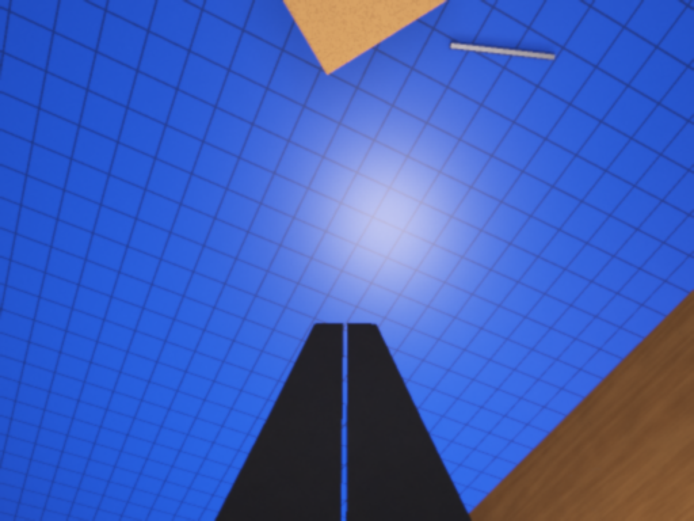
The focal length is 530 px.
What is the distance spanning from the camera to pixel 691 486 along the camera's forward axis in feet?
2.079

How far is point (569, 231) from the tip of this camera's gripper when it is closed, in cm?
29.8

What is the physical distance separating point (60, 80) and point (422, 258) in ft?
0.865

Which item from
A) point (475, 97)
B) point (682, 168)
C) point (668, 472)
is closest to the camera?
point (475, 97)

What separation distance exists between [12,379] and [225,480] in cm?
21.4

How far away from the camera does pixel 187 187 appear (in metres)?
0.361

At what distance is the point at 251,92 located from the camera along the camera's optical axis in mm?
328

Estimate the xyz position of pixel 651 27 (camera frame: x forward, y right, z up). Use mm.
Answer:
(309, 178, 136)

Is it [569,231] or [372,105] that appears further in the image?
[569,231]

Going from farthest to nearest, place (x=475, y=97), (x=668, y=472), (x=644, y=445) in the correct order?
1. (x=644, y=445)
2. (x=668, y=472)
3. (x=475, y=97)

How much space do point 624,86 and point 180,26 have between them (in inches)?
10.62

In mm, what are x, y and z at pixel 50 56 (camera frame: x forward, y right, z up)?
(317, -177, 122)

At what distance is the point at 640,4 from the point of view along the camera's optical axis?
0.993 ft

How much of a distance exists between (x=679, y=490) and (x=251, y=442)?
529 millimetres

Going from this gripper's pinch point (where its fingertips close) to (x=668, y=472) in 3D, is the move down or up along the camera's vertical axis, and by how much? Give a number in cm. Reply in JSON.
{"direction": "down", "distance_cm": 25.1}

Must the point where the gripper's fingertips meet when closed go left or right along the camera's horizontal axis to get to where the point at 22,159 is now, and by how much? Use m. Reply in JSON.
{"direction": "left", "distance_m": 0.215}

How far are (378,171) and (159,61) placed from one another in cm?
15.2

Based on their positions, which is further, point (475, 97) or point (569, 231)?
point (569, 231)

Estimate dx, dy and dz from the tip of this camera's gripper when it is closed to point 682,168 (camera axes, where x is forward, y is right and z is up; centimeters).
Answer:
(22.5, 22.5, 7.8)

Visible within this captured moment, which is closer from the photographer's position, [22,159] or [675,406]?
[22,159]

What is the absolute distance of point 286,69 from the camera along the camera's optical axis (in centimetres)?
32.1

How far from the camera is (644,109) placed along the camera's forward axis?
1.094 ft

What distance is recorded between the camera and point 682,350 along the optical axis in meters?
0.716

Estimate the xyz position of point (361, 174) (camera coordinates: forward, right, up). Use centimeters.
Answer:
(35.6, 1.0, 5.8)

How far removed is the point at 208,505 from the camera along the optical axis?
0.544 m

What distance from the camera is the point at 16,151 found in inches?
13.68

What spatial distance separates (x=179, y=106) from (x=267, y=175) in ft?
0.228
